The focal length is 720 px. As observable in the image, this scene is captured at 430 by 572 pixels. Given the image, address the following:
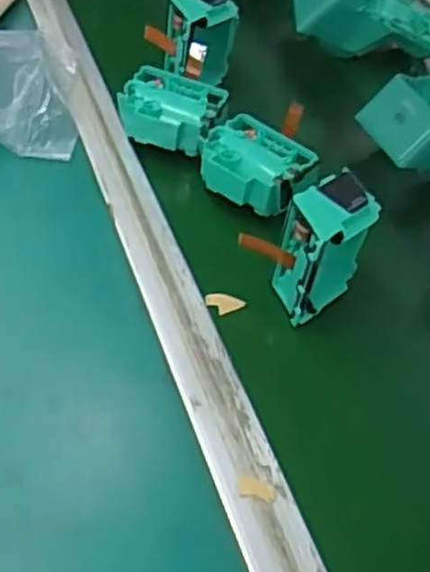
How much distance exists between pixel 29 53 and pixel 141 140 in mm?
106

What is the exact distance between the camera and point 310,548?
13.87 inches

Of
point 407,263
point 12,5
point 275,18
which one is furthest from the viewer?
point 275,18

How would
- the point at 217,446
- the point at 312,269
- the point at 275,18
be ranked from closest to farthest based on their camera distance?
the point at 217,446 < the point at 312,269 < the point at 275,18

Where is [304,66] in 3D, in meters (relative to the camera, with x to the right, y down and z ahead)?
(0.087, -0.213, 0.742)

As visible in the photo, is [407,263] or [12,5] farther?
[12,5]

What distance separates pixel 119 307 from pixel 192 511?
0.488 feet

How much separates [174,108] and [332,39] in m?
0.242

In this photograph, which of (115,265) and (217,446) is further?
(115,265)

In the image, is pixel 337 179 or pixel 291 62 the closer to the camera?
pixel 337 179

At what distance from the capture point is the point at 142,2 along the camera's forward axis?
860 millimetres

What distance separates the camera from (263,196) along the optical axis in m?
0.524

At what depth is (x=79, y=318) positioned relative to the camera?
17.63 inches

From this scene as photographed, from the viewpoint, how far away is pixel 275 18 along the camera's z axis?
0.801 m

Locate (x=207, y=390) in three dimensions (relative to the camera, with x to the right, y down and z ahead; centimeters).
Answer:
(-0.5, 6.1, 41.6)

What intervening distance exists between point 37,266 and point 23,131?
13.3 centimetres

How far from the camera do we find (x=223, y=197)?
1.783ft

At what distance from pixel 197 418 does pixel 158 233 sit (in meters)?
0.163

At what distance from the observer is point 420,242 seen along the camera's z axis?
1.856 ft

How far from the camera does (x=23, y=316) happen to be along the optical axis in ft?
1.455

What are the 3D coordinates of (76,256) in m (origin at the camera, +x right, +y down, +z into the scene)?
(-0.092, -0.019, 0.482)

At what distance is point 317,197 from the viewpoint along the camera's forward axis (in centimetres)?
45.1

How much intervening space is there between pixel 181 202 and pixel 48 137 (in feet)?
0.375
